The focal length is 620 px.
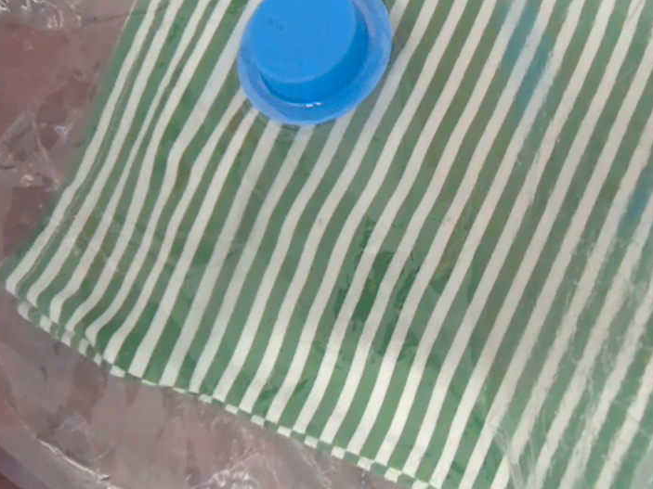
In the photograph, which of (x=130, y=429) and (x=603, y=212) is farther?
(x=130, y=429)

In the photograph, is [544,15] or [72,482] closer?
[544,15]

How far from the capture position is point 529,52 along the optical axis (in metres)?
0.203

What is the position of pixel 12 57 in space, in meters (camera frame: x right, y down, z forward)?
(-0.111, -0.065, 0.270)

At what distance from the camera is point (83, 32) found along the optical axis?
262 mm

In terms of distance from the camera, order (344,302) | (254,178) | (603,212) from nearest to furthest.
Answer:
1. (603,212)
2. (344,302)
3. (254,178)

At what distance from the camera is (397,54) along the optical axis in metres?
0.217

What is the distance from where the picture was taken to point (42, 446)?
9.38 inches

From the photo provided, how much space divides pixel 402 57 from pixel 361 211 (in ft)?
0.171

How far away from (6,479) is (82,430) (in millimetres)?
31

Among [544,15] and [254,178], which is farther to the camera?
[254,178]

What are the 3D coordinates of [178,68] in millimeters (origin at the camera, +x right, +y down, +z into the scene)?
(-49, -59, 245)

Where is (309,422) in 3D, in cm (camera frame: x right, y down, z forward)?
(-0.3, 5.4, 20.6)

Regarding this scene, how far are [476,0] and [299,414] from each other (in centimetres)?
14.3

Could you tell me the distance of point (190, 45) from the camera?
0.803 feet

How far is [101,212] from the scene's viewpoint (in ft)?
0.805

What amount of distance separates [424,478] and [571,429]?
4.8cm

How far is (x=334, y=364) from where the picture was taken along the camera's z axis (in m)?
0.204

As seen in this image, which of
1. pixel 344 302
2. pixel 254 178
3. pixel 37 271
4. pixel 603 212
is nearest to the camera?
pixel 603 212

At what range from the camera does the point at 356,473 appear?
7.86 inches

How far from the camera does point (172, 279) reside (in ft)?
0.758

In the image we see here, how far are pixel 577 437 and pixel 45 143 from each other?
0.691 ft

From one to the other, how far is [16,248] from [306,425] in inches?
4.86
